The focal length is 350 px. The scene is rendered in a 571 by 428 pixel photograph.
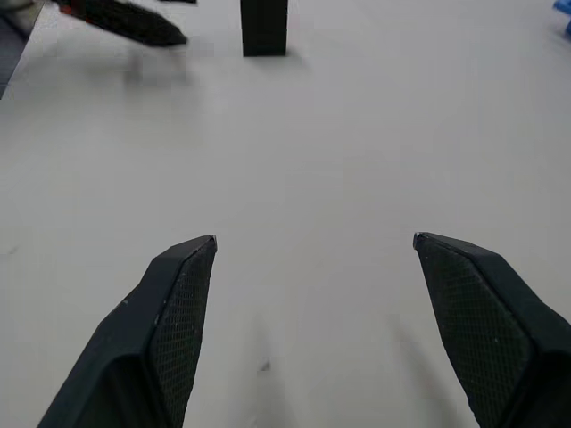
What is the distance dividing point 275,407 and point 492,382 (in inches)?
3.91

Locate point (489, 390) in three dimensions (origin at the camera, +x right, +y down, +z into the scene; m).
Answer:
(0.041, 0.034, 0.068)

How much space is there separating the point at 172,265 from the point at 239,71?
0.957ft

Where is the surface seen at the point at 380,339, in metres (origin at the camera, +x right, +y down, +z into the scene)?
(0.045, 0.057, 0.158)

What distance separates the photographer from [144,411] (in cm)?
6.2

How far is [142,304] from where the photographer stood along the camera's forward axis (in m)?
0.065

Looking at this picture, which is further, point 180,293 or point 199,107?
point 199,107

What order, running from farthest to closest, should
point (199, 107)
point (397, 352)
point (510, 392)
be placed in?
point (199, 107), point (397, 352), point (510, 392)

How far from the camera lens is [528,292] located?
0.067 meters

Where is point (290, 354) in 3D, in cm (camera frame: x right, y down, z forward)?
(0.4, 6.3, 15.8)

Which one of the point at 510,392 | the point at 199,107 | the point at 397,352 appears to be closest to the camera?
the point at 510,392

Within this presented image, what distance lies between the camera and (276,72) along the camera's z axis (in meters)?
0.332

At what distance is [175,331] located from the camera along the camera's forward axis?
0.224 ft

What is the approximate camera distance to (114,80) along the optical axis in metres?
0.310

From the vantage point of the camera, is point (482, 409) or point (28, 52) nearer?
point (482, 409)

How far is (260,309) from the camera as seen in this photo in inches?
6.71

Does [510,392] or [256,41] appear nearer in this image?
[510,392]

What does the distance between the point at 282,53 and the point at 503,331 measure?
339 mm

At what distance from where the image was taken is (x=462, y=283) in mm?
77

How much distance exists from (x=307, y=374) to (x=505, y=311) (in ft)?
0.352

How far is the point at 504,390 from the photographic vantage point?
2.50 inches

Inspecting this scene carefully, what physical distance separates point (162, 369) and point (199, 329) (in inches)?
0.92

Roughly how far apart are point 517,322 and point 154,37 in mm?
360
